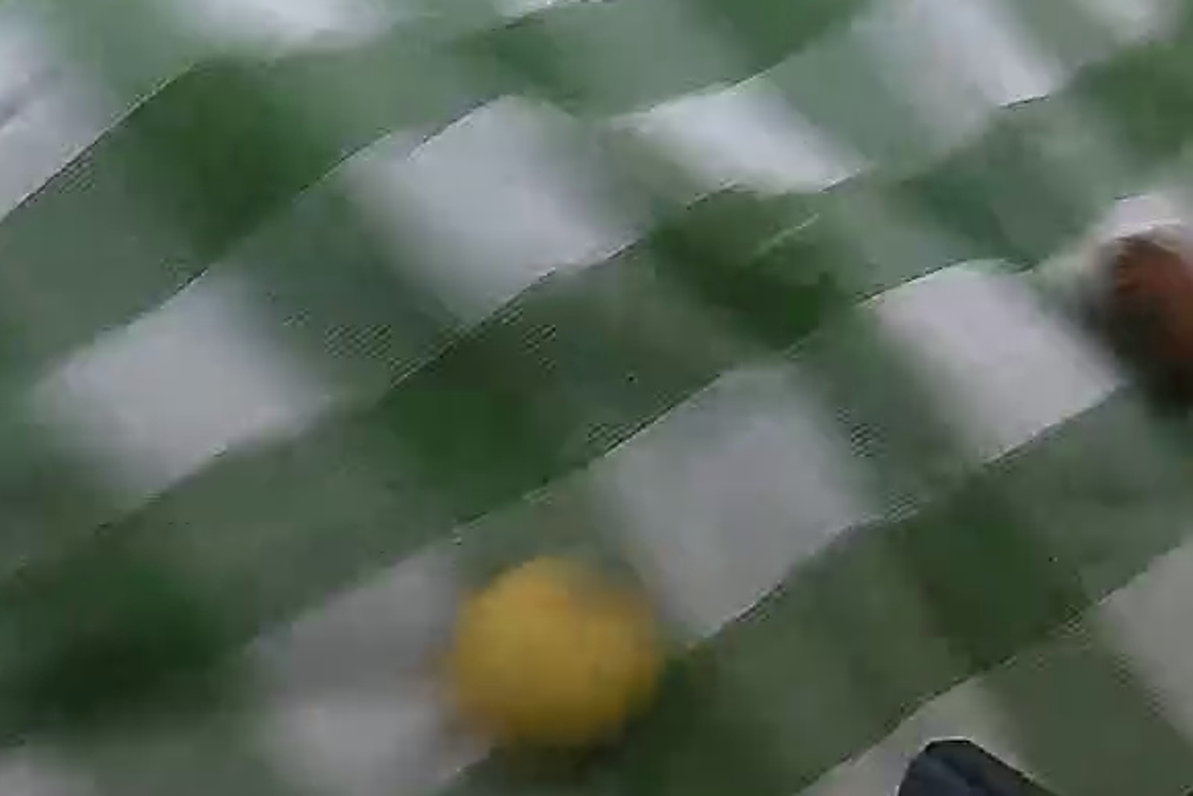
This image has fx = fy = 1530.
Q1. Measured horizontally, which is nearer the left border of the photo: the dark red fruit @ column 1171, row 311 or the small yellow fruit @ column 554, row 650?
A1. the small yellow fruit

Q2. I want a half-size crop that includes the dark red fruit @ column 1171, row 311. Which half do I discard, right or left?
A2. left

